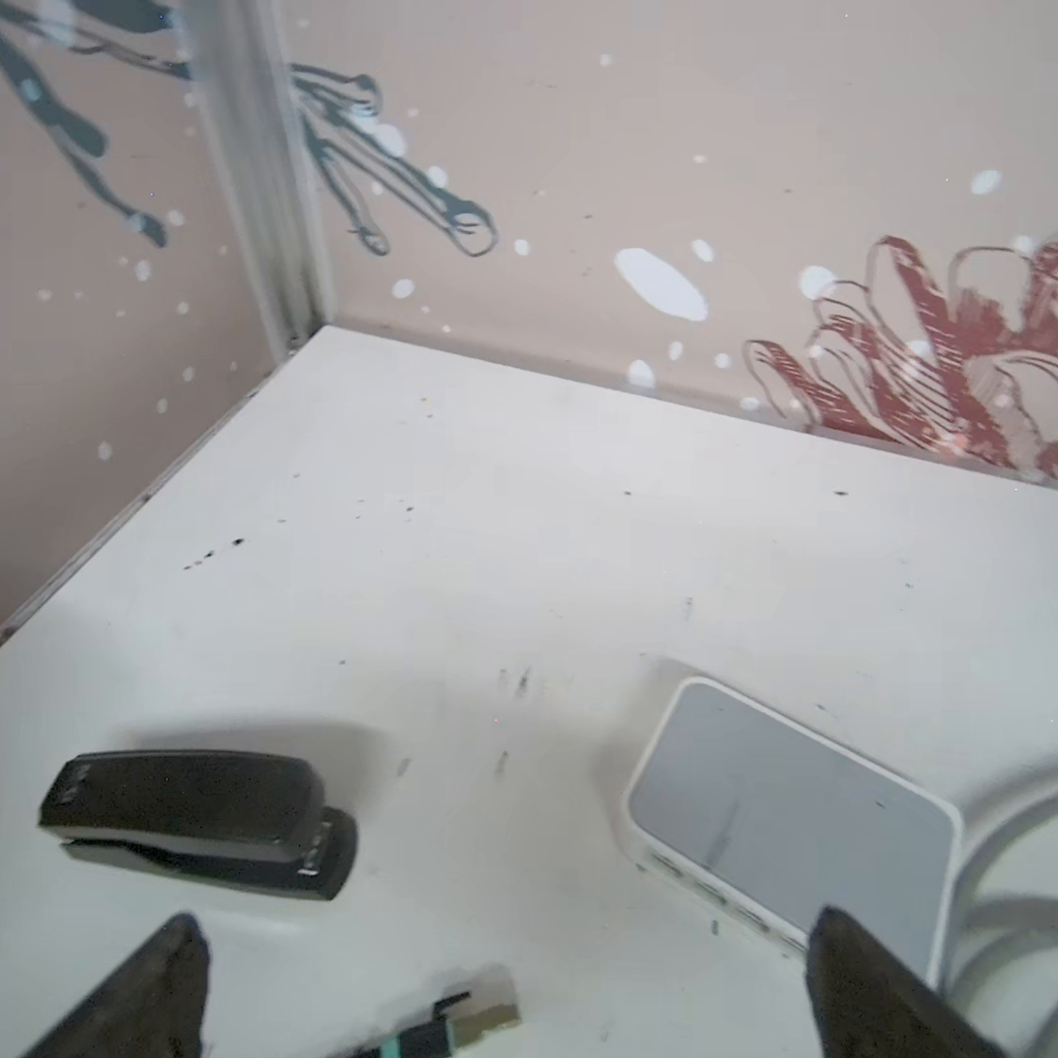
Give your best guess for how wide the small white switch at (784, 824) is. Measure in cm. 7.2 cm
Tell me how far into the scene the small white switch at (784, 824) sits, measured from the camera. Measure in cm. 22.7 cm
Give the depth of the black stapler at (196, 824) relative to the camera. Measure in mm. 210 mm
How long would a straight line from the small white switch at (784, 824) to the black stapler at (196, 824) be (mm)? 198 mm
